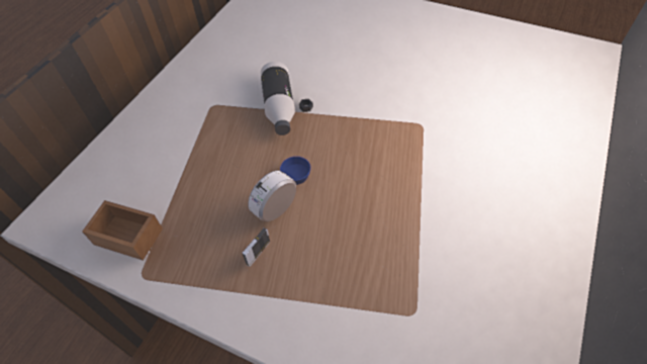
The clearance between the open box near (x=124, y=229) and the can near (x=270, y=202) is 15 centimetres.
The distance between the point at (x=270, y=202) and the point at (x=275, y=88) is 27 centimetres.
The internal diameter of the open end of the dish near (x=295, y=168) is 5 centimetres.
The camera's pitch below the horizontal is 54 degrees.
